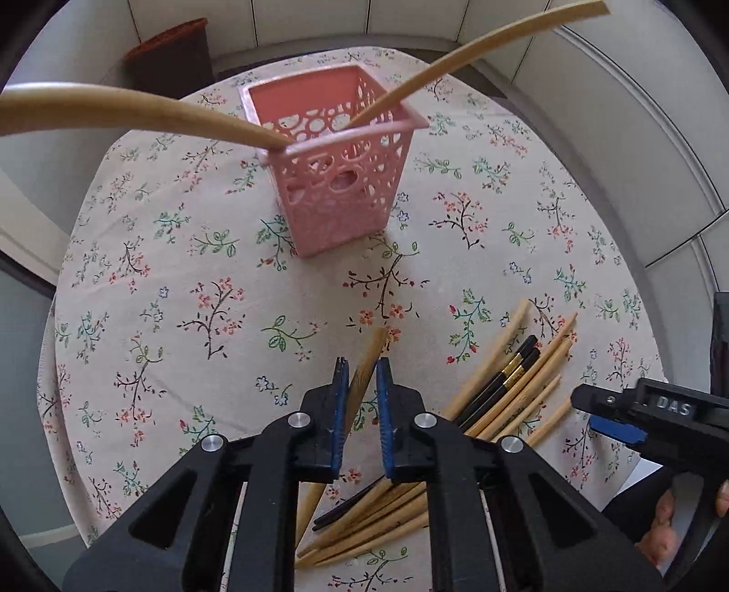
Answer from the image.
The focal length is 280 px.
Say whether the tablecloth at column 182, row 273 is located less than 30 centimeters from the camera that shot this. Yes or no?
yes
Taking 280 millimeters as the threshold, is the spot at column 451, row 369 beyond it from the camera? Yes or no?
no
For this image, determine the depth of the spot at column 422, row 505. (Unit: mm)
142
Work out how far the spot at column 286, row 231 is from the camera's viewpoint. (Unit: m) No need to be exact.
0.20
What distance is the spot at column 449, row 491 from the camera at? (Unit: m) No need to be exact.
0.05
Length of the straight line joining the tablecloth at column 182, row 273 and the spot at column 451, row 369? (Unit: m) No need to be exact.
0.21
